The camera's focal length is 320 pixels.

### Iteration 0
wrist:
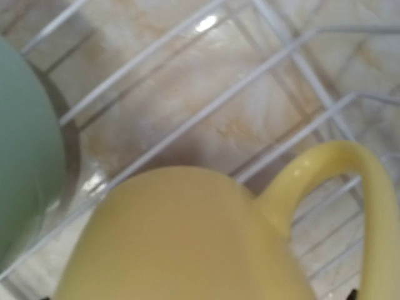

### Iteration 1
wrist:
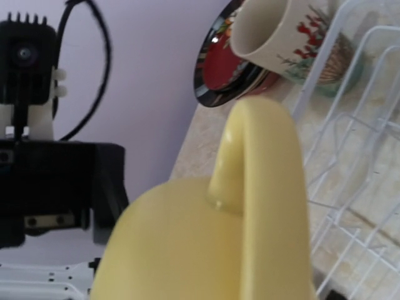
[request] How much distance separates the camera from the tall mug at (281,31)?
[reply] 27.6cm, roughly.
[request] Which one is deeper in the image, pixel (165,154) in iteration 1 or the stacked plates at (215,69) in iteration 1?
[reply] Looks like pixel (165,154) in iteration 1.
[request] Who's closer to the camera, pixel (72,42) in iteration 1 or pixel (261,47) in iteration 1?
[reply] Pixel (261,47) in iteration 1.
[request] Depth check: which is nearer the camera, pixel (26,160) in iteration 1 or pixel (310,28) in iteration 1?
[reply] Going with pixel (26,160) in iteration 1.
